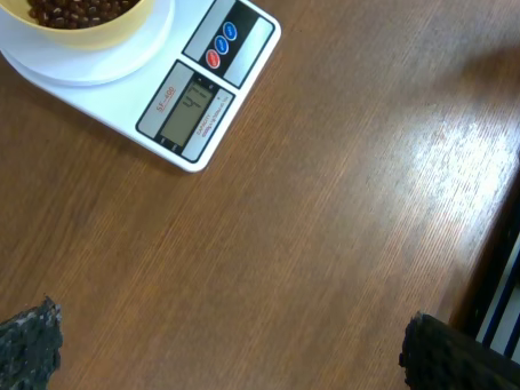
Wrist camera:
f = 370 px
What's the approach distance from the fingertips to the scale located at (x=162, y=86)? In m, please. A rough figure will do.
0.24 metres
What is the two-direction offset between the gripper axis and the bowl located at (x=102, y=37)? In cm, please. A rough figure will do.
left 9 centimetres / up 6 centimetres
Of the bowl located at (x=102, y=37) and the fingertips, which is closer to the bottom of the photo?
the fingertips
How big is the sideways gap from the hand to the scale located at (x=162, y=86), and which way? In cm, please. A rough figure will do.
left 6 centimetres
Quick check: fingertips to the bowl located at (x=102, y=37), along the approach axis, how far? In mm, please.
203 millimetres
